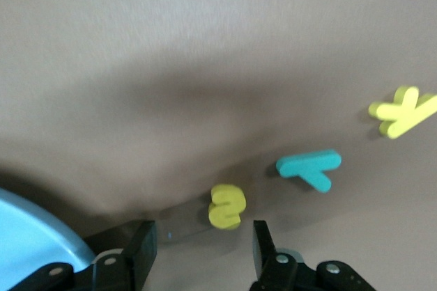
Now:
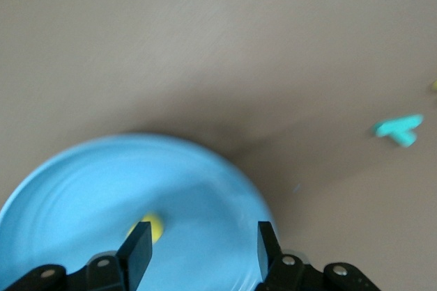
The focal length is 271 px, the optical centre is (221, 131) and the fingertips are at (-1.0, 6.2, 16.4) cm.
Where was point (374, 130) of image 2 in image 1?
[277, 168]
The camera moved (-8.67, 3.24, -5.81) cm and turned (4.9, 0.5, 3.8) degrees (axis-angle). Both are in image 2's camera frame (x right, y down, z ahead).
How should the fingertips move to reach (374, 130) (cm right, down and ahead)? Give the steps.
Same point in image 1: (277, 168)
Lens distortion: small
Without the rotation = (277, 168) rotated by (-4.9, -0.5, -3.8) degrees = (278, 188)
Shift in x = 278 − 374 = -96 px
Pixels from centre = 278 − 221 = 57 px
Depth = (focal length × move right − pixels from centre × move ahead) ÷ shift = (271 × (-8.67) − 57 × (-5.81)) ÷ (-96) = (-2349.57 − (-331.17)) ÷ (-96) = -2018.4 ÷ (-96) = 21.0 cm
Right of the camera = (x − centre x) × depth ÷ focal length = (374 − 221) × 21.0 ÷ 271 = 11.9 cm
Down from the camera = (y − centre y) × depth ÷ focal length = (130 − 131) × 21.0 ÷ 271 = -0.1 cm
Offset = (right, down, depth) − fingertips = (11.9, -0.1, 21.0) − (-1.0, 6.2, 16.4) = (12.9, -6.3, 4.6) cm
Between the fingers? no
